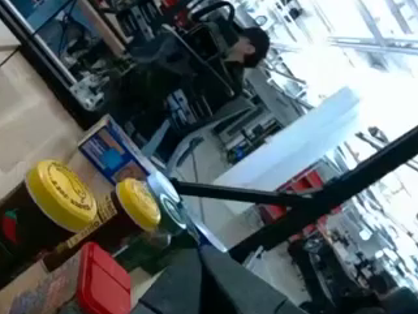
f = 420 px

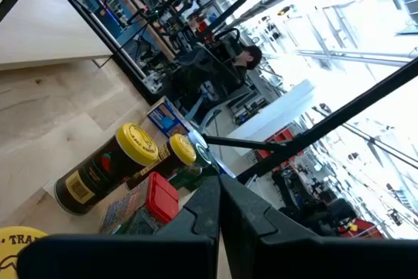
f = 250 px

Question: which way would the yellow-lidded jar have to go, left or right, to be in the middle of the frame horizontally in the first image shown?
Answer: right

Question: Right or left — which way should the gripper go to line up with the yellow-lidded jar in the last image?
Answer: left

